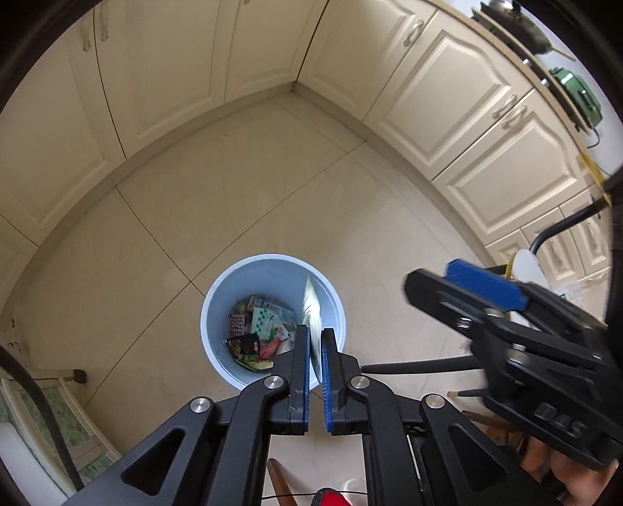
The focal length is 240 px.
Q1. distance the surface at [421, 349] and the surface at [127, 311]
I need it in m.
A1. Somewhere around 0.929 m.

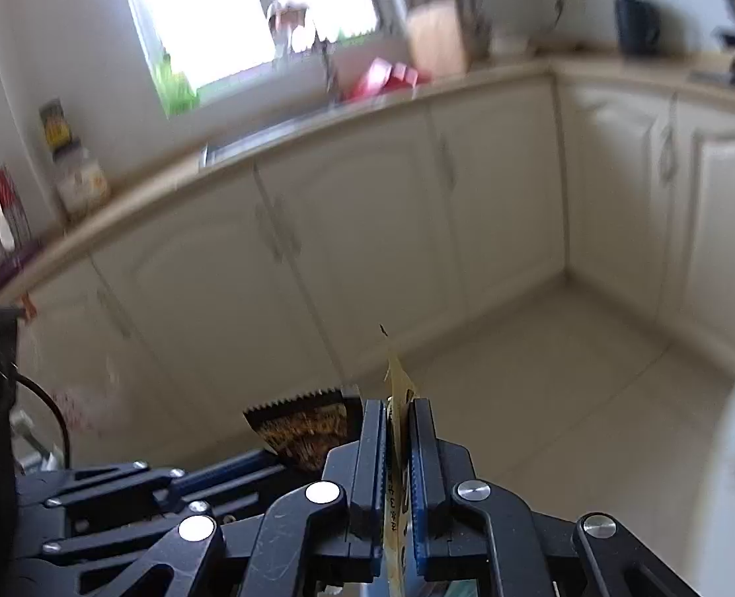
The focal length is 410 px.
Q2. distance the surface at [76, 160] and the surface at [461, 306]
I need it in m.
A2. Somewhere around 1.206 m.

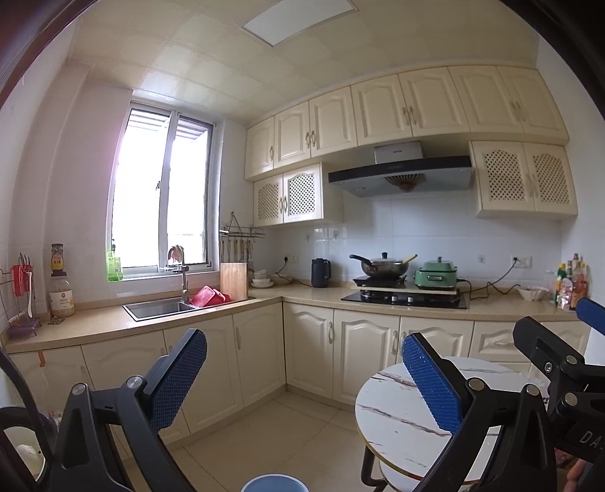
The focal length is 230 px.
Q3. distance the surface at [320, 190] and the surface at [265, 164]
I need it in m.
A3. Somewhere around 0.548 m.

